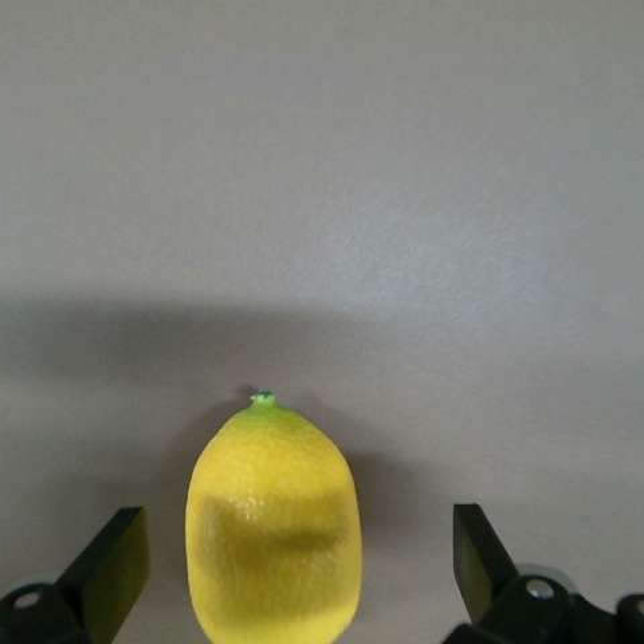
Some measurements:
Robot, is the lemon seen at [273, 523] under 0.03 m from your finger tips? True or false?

True.

